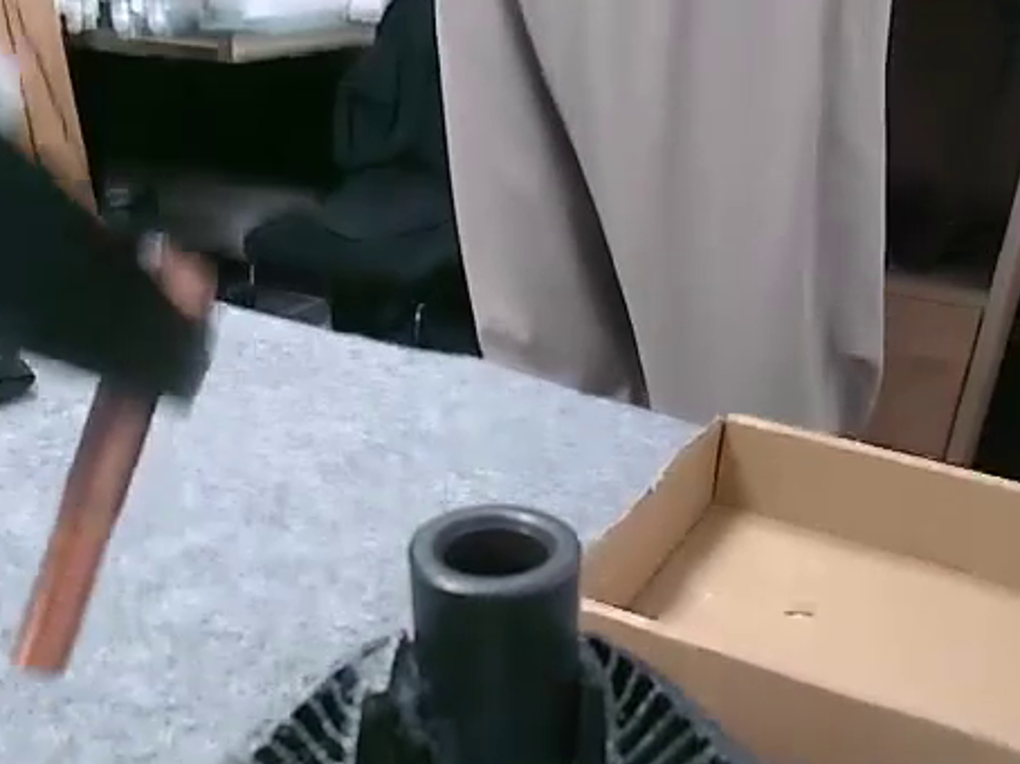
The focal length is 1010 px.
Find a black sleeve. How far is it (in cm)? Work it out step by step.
Position in the image: (499, 661)
Edge pixels: (390, 687), (581, 660)
Span in the image = √((581 - 390)² + (687 - 660)²) = 193 px
Physical span ≈ 2.3 cm
Distance = focal length × physical span / span in the image = 1010 × 2.3 / 193 = 12.0 cm
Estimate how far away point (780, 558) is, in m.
0.403
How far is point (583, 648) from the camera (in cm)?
13.0
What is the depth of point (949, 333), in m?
1.131
